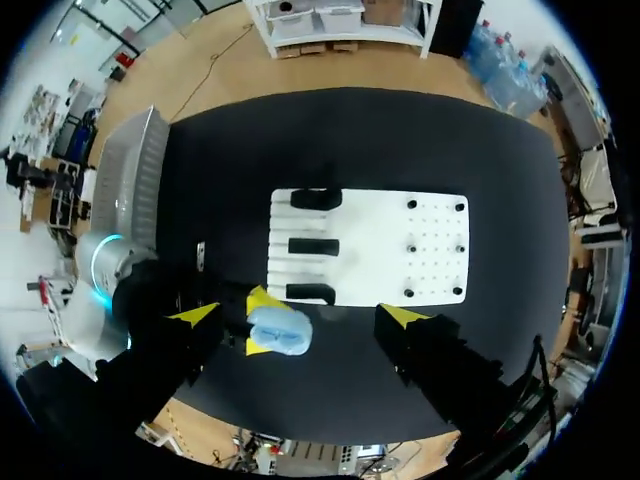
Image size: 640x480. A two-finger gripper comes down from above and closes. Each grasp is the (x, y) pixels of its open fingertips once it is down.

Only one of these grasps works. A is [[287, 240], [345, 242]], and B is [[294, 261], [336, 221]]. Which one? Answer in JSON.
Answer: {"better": "A", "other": "slips"}

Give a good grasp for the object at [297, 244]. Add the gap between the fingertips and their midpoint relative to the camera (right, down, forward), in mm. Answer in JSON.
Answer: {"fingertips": [[315, 230], [315, 261]], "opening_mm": 41, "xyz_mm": [11, 17, 277]}

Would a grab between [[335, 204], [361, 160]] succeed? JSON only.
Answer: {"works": false, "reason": "finger_hits_object"}

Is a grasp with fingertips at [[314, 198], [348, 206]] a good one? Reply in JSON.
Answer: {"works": false, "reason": "finger_hits_object"}

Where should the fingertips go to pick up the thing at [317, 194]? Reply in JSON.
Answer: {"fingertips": [[316, 219], [318, 185]]}

